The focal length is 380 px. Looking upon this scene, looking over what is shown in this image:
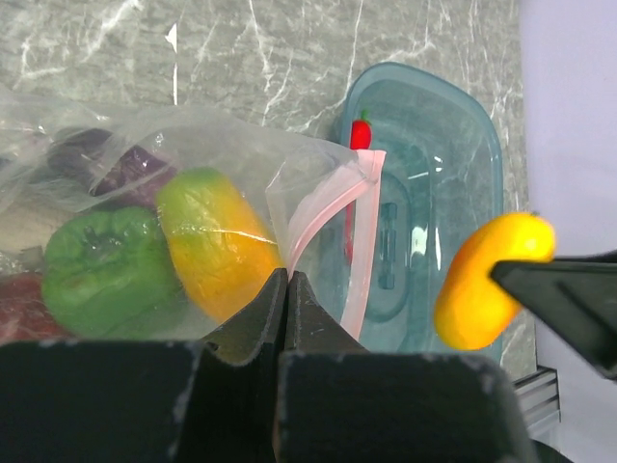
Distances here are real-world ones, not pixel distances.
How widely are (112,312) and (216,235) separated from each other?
0.09 metres

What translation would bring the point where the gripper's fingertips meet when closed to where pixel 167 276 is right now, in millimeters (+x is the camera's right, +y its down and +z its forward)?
(-87, 10, 101)

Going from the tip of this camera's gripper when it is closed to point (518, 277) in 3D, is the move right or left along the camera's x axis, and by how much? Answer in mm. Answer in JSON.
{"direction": "right", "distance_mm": 136}

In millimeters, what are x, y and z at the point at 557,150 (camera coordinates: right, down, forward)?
(443, -147, 661)

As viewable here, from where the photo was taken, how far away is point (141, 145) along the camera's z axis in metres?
0.32

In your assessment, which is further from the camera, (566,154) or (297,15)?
(566,154)

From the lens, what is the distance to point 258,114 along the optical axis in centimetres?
38.0

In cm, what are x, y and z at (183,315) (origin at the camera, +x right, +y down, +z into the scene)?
(-8.6, 5.7, 26.1)

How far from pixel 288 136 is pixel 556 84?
555 mm

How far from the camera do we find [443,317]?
272mm

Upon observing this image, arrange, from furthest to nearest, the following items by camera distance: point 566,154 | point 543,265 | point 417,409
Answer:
point 566,154 > point 543,265 > point 417,409

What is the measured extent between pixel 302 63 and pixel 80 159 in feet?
0.81

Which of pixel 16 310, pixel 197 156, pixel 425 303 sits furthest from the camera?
pixel 425 303

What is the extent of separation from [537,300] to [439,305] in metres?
0.07

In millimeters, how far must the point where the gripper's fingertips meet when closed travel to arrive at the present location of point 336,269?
270

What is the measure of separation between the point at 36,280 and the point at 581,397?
808 mm

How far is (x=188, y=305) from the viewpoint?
0.26 metres

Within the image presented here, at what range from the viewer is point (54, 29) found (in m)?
0.29

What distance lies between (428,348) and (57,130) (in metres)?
0.47

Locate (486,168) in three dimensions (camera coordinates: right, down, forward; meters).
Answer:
(0.272, -0.100, 0.570)

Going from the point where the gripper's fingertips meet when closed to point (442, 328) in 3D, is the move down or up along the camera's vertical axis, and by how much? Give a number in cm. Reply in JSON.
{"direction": "down", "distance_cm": 5.1}

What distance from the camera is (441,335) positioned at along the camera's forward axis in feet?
0.92

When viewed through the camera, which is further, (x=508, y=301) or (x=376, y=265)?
(x=376, y=265)

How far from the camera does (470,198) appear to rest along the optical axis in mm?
563

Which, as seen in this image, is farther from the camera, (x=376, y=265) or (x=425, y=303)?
(x=425, y=303)

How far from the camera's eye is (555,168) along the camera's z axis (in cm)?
66.4

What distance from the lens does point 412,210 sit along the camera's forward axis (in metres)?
0.49
